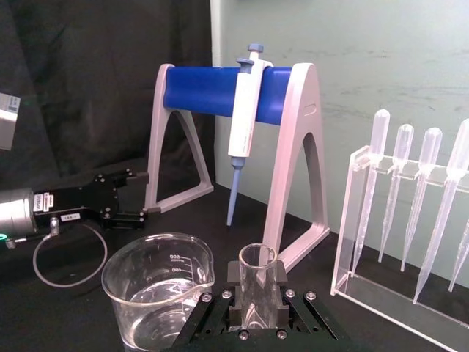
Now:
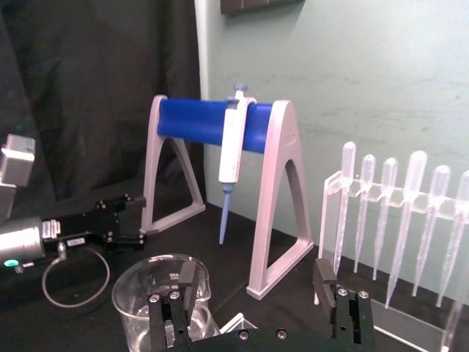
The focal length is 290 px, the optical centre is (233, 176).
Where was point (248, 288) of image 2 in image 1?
[257, 274]
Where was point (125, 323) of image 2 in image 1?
[117, 309]
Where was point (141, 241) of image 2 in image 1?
[141, 219]
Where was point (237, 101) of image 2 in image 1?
[251, 63]
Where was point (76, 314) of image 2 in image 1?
[71, 294]
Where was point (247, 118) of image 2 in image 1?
[262, 84]
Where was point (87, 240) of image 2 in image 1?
[83, 216]
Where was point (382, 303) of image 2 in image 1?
[409, 299]
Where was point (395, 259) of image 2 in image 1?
[430, 247]
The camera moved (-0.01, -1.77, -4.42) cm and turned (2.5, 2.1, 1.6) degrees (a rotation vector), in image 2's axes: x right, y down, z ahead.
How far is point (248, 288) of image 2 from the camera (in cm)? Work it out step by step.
In image 1: (257, 274)
Lens distortion: small
Corrected for the turn = (257, 274) rotated by (-2.5, -2.1, -1.6) degrees = (250, 287)
Disparity in x = 250 - 248 = 2 px, too small to triangulate
Depth by eye ≈ 43.9 cm
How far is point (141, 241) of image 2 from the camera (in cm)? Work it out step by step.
In image 1: (141, 219)
Lens distortion: small
Corrected for the turn = (141, 219) rotated by (-2.5, -2.1, -1.6) degrees = (130, 235)
Disparity in x = 130 - 141 = -11 px
Pixels from centre = 130 - 233 = -103 px
Depth = (focal length × move right - pixels from centre × move ahead) / disparity = (290 × (-0.01) - (-103) × (-4.42)) / (-11) = (-2.9 - 455.26) / (-11) = -458.16 / (-11) = 41.7 cm
